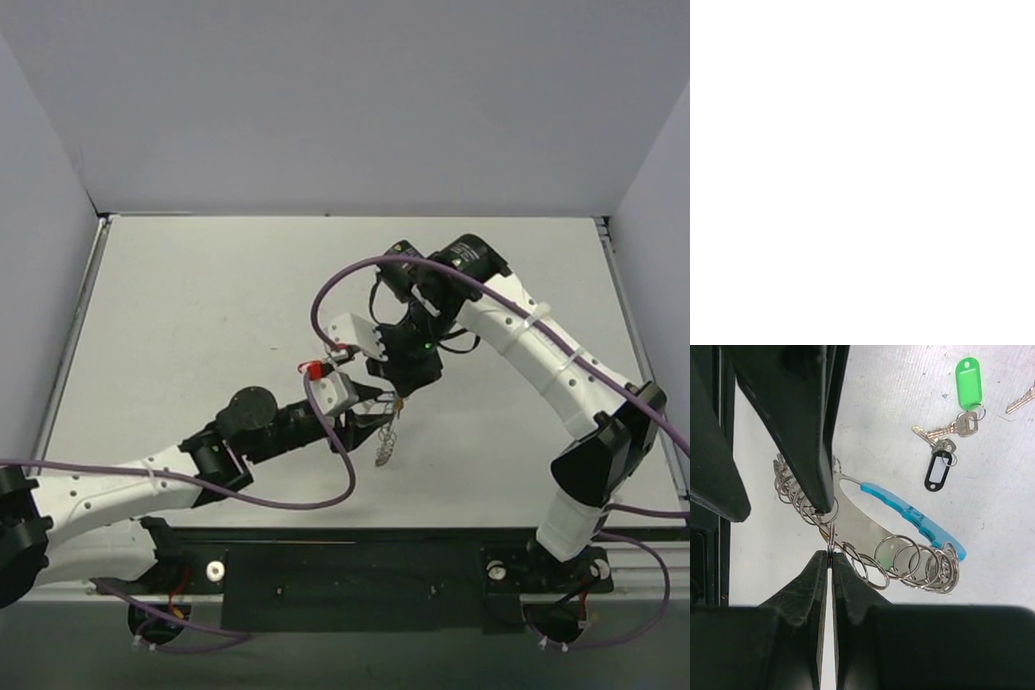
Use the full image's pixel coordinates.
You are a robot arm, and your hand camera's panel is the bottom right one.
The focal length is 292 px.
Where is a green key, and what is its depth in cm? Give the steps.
Position in the image: (967, 383)
Edge pixels: (957, 385), (981, 382)
Size in the image = sqrt((981 - 957)^2 + (385 - 382)^2) = 24 px
Physical size: about 2.3 cm
Distance = focal length * physical size / size in the image = 292 * 2.3 / 24 = 28.0 cm
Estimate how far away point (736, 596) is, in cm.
44.1
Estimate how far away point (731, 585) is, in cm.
43.4
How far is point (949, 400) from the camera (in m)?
0.299
